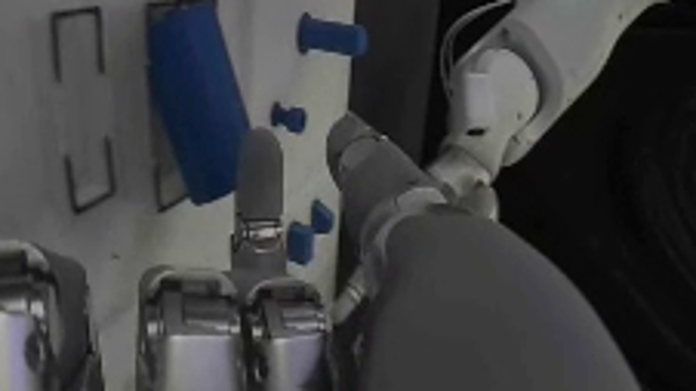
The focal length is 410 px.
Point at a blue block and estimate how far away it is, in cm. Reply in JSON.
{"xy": [189, 96], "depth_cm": 14.2}
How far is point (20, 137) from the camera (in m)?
0.110
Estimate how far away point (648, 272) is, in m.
0.872
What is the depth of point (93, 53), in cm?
11.9
